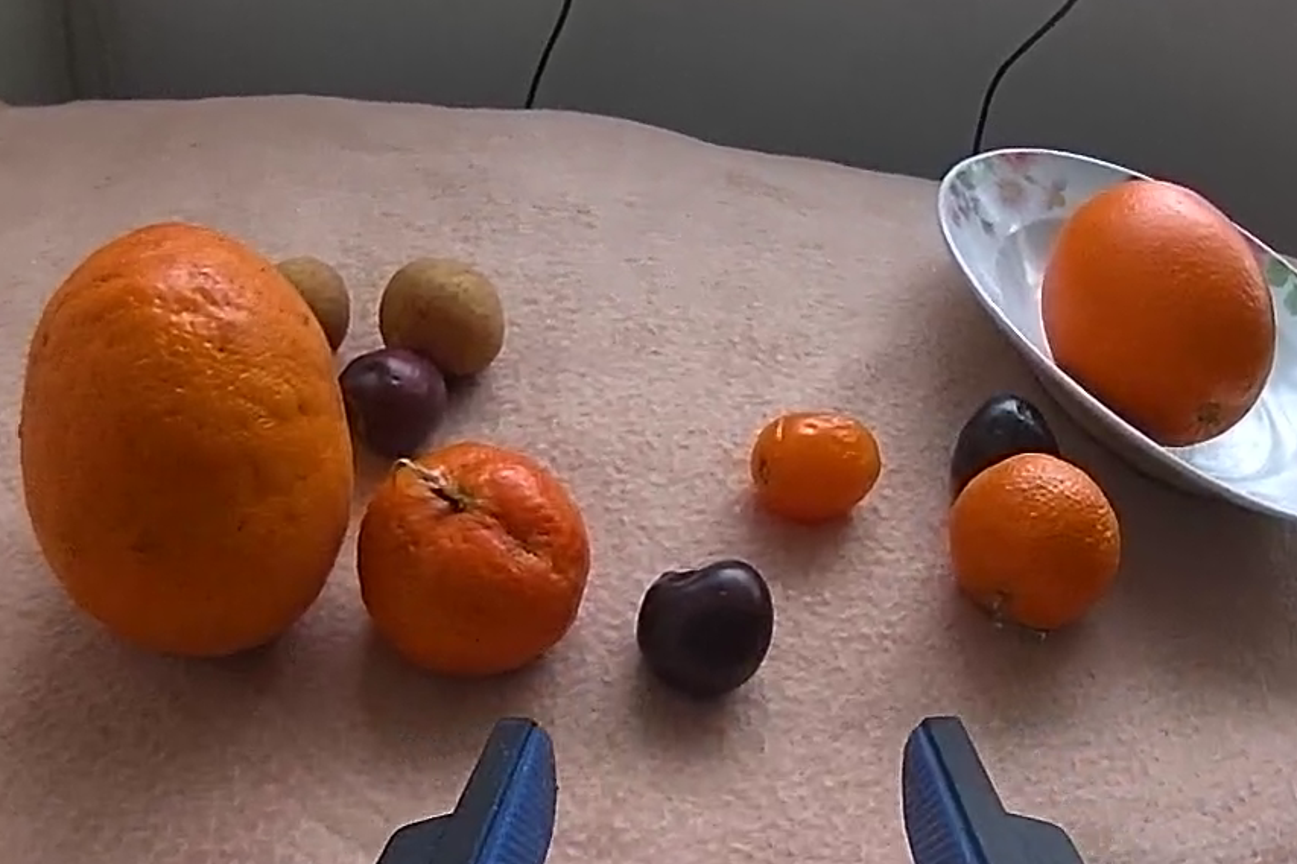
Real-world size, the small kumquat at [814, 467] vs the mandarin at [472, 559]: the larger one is the mandarin.
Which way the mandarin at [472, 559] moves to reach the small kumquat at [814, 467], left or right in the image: right.
